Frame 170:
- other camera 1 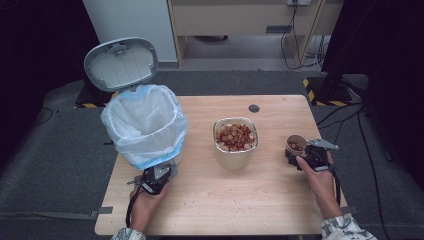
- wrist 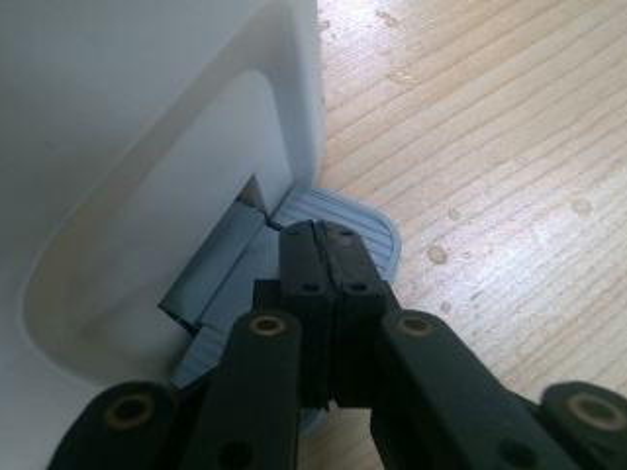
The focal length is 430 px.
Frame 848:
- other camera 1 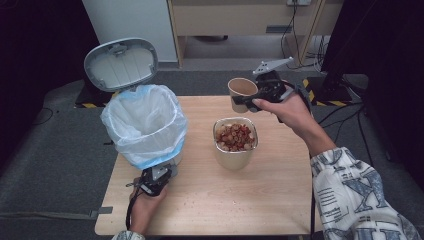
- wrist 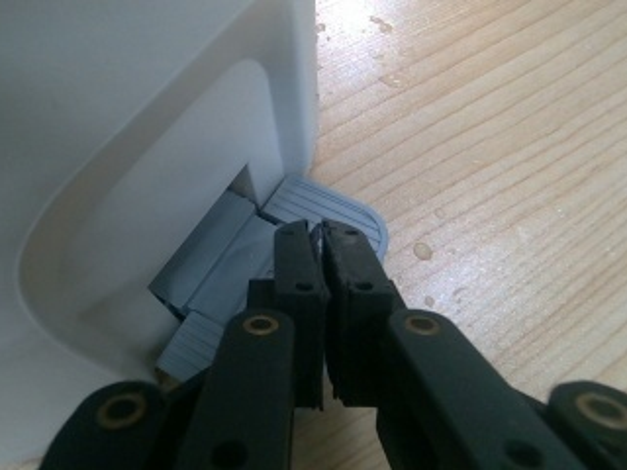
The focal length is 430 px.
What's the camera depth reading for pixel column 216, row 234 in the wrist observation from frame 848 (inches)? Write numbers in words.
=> four inches
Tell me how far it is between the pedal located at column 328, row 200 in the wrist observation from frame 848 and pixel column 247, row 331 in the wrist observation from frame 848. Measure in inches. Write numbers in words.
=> two inches
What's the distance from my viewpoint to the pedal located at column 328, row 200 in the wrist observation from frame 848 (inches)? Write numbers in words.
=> five inches
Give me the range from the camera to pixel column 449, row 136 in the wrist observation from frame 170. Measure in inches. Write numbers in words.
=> six inches
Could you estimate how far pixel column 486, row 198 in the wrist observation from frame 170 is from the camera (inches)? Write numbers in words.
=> six inches
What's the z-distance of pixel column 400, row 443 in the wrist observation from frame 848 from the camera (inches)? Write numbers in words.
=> three inches
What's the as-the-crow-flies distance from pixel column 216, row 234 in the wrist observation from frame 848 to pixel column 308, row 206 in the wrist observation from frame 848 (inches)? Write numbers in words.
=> one inch
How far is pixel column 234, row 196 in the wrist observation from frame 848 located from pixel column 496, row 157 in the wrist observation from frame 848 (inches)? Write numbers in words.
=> four inches
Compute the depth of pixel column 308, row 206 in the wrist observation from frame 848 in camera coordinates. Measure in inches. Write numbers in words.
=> five inches
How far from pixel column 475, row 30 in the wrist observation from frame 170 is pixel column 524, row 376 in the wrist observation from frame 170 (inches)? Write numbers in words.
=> five inches
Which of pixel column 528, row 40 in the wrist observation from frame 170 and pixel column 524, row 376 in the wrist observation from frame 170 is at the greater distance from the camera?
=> pixel column 528, row 40 in the wrist observation from frame 170
